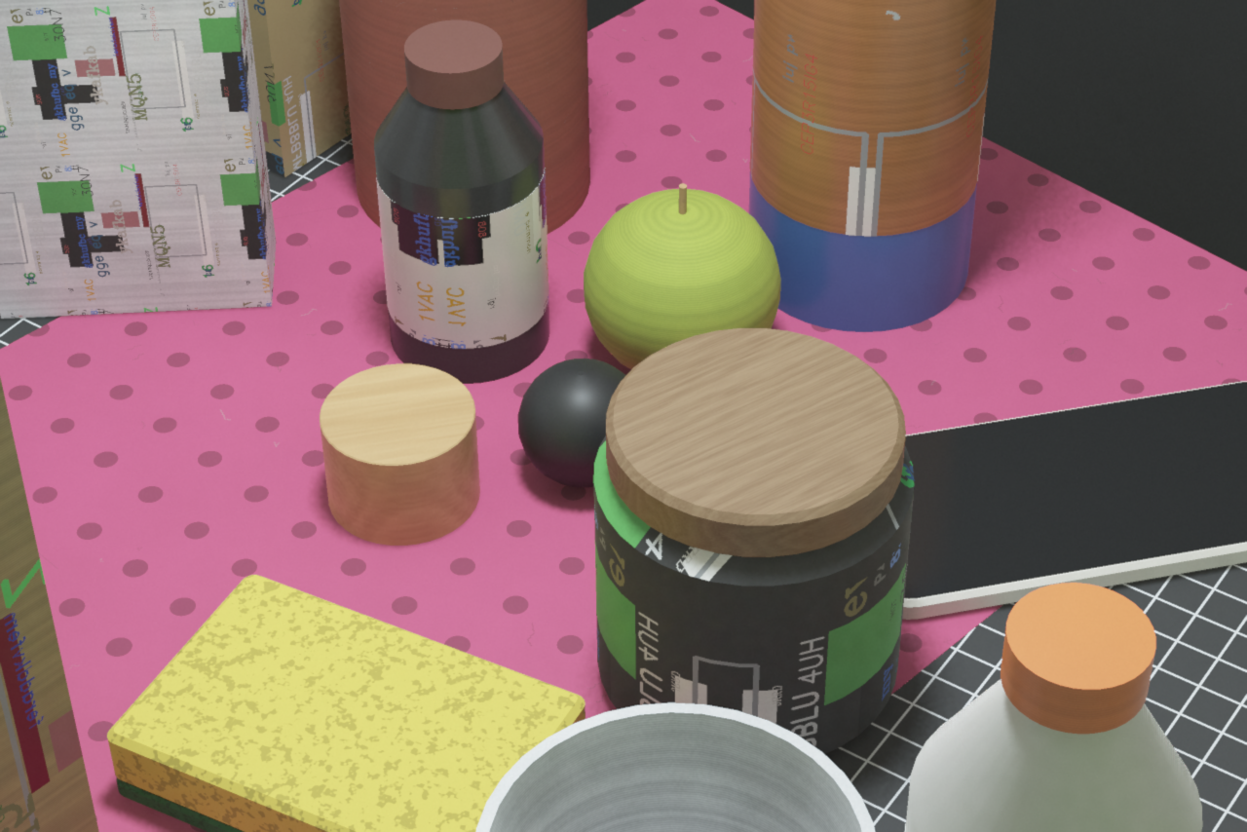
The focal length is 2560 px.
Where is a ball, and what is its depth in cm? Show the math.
Pixel: (567, 419)
Edges: (547, 477), (582, 359)
Apparent span = √((582 - 547)² + (477 - 359)²) = 123 px
Real span ≈ 3.7 cm
Depth = focal length · real span / apparent span = 2560 · 3.7 / 123 = 77.0 cm
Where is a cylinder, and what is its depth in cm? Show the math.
Pixel: (400, 454)
Edges: (392, 364), (409, 544)
Apparent span = √((409 - 392)² + (544 - 364)²) = 181 px
Real span ≈ 5.7 cm
Depth = focal length · real span / apparent span = 2560 · 5.7 / 181 = 80.6 cm
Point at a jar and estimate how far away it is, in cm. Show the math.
Pixel: (754, 533)
Edges: (595, 522), (908, 551)
Apparent span = √((908 - 595)² + (551 - 522)²) = 314 px
Real span ≈ 8.4 cm
Depth = focal length · real span / apparent span = 2560 · 8.4 / 314 = 68.5 cm
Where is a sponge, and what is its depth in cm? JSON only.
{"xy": [326, 723], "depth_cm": 69.0}
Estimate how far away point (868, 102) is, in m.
0.79
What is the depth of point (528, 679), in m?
0.70
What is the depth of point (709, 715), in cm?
60.7
